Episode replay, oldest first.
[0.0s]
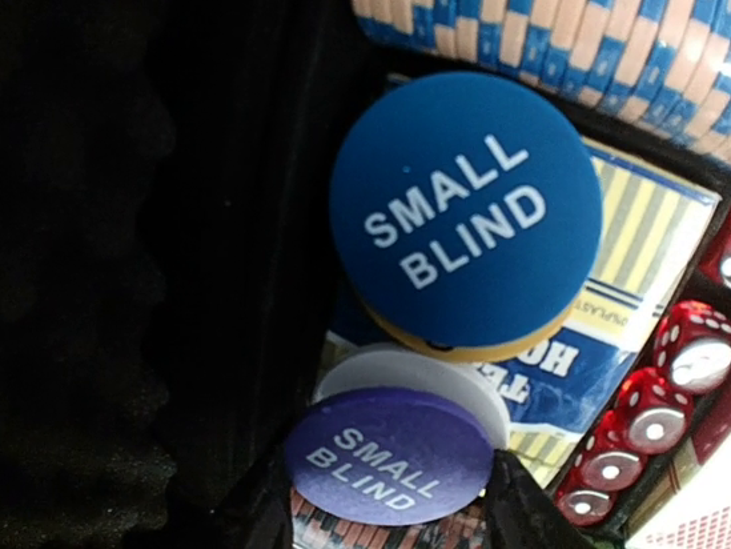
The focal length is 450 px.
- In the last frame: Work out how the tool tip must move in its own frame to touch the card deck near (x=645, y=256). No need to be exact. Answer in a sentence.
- Go 5 cm to the right, 5 cm up and 0 cm forward.
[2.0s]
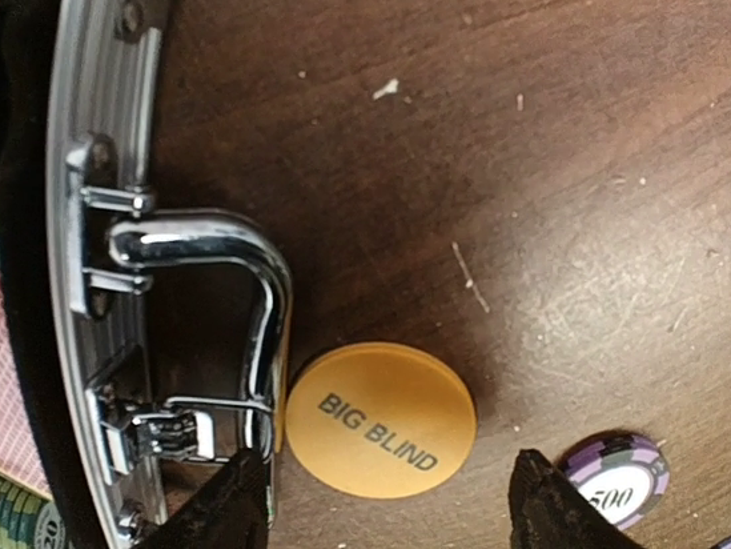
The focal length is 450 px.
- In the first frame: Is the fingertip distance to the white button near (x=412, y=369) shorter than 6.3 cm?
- yes
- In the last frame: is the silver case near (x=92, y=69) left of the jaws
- yes
